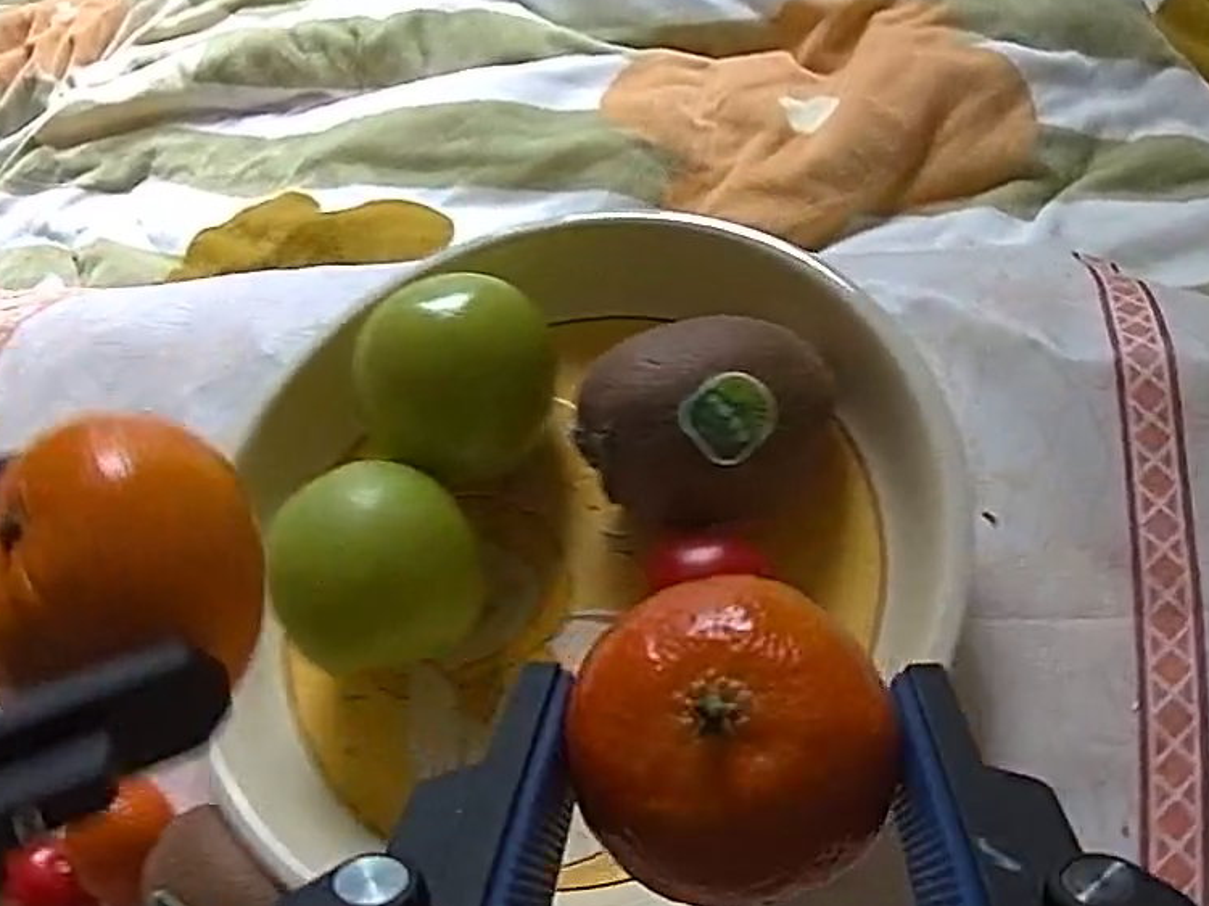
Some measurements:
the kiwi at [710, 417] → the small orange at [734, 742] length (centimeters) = 12.6
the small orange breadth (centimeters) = 3.5
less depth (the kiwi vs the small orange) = small orange
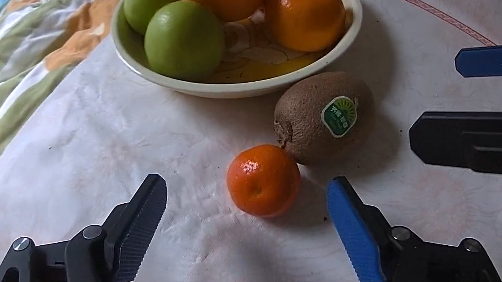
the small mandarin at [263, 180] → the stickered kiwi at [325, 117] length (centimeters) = 4.3
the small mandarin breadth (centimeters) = 3.6
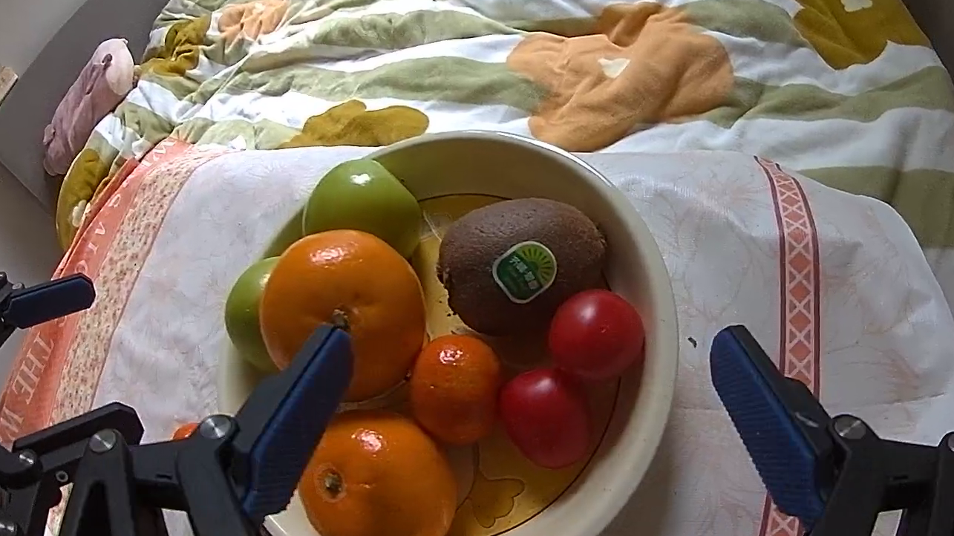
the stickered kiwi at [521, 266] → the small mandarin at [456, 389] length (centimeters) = 4.6
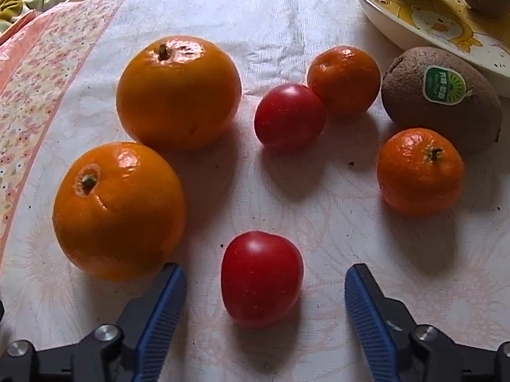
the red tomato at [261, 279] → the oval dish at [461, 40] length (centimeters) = 21.2
